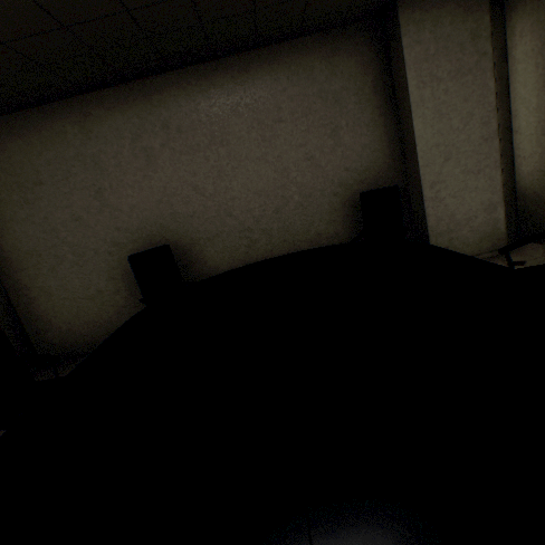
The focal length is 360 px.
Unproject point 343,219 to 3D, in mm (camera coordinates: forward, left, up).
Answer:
(4727, -951, 693)

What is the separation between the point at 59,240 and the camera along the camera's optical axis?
4.72 meters

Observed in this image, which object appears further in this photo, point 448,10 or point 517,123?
point 517,123

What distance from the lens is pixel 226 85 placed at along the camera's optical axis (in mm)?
4385

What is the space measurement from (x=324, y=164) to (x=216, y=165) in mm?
1351

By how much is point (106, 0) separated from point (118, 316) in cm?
346

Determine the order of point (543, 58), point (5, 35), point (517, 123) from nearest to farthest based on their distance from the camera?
point (5, 35) → point (543, 58) → point (517, 123)

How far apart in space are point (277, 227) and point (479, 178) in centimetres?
252

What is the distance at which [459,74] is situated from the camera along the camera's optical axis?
13.2 ft

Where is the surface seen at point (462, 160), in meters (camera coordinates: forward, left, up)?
(4.21, -2.26, 1.32)

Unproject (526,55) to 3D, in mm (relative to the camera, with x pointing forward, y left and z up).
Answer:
(4044, -2867, 2432)

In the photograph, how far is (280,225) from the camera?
15.5 ft

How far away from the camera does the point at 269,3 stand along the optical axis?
3.38 metres

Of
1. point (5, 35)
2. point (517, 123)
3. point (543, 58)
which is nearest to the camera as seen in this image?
point (5, 35)

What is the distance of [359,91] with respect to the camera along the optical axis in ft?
14.5

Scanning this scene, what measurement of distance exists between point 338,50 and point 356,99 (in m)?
0.56

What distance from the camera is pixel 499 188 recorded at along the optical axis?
4.28m

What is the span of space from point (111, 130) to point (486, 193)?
4567mm

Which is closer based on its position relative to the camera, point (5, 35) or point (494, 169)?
point (5, 35)

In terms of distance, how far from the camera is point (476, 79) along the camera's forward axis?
4.04m

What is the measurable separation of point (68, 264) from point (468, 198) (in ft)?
16.7

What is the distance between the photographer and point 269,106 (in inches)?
175
